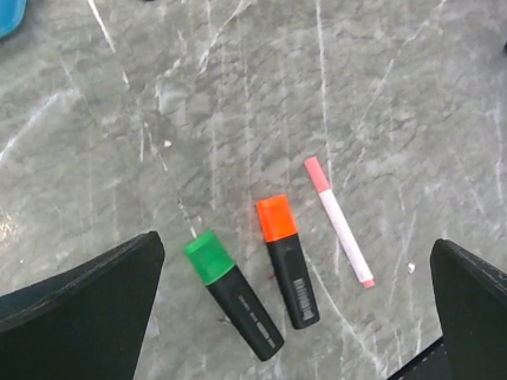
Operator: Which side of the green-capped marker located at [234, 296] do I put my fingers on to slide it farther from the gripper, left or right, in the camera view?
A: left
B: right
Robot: B: right
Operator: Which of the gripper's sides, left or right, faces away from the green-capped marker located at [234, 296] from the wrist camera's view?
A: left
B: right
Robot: B: right
